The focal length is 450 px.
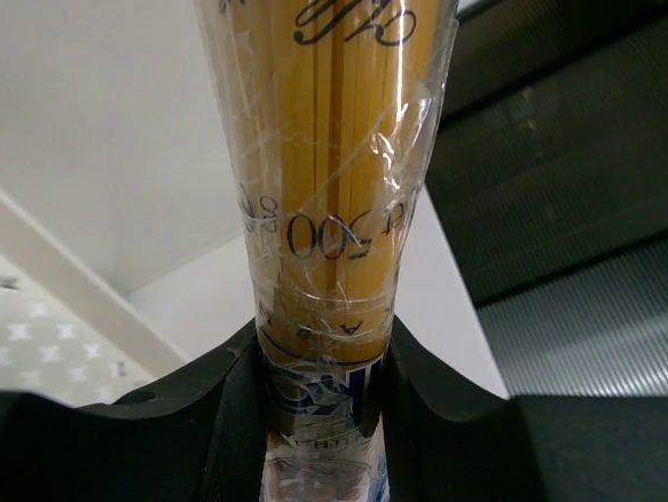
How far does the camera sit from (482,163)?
235.3 cm

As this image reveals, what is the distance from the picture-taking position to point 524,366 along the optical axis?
2.083m

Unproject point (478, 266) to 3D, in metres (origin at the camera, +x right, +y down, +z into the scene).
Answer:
(0.736, 0.078, 2.272)

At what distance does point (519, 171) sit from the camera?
226.5cm

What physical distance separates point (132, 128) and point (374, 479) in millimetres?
438

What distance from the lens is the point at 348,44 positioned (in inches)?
2.60

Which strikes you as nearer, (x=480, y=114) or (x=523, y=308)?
(x=523, y=308)

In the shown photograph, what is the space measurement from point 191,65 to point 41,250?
212 mm

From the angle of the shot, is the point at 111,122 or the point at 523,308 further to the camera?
the point at 523,308

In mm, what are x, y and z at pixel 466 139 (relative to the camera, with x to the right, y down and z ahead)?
(719, -604, 2410)

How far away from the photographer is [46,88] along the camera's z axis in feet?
1.315

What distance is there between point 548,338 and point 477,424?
229.0 cm

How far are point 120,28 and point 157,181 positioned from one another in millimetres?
207

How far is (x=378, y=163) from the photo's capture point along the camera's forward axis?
0.255 feet

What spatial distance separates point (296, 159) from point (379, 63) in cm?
2.1

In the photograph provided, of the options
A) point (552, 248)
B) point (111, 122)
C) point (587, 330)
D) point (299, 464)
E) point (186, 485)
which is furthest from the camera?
point (552, 248)

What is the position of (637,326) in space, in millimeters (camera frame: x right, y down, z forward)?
(1332, 329, 1916)

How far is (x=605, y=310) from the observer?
198.9 centimetres

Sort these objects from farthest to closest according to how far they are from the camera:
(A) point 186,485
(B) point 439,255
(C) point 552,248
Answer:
1. (C) point 552,248
2. (B) point 439,255
3. (A) point 186,485

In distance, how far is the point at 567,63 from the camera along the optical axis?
88.88 inches

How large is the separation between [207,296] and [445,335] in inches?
14.75

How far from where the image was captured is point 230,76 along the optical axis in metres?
0.077

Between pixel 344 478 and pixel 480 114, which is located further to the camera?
pixel 480 114
